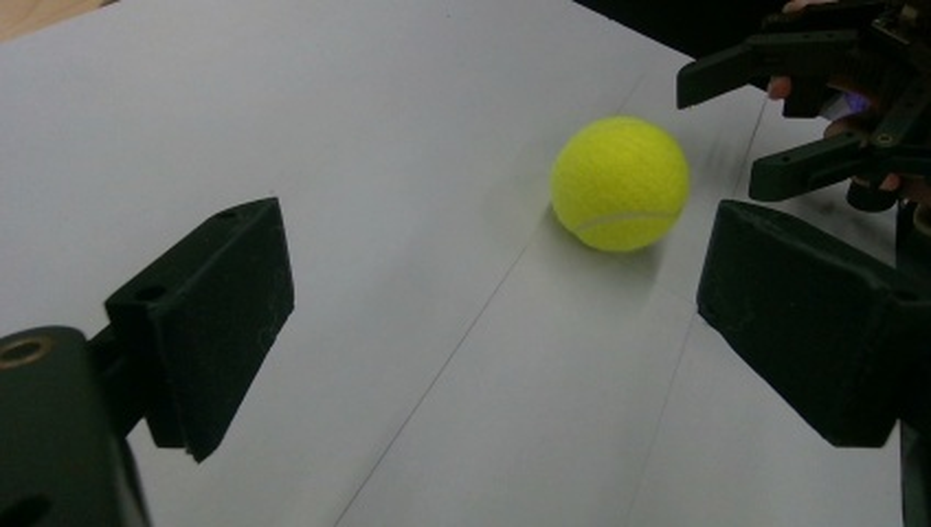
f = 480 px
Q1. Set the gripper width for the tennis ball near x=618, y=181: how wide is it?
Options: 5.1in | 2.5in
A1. 2.5in

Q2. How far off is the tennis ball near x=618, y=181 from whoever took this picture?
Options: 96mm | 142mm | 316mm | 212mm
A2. 212mm

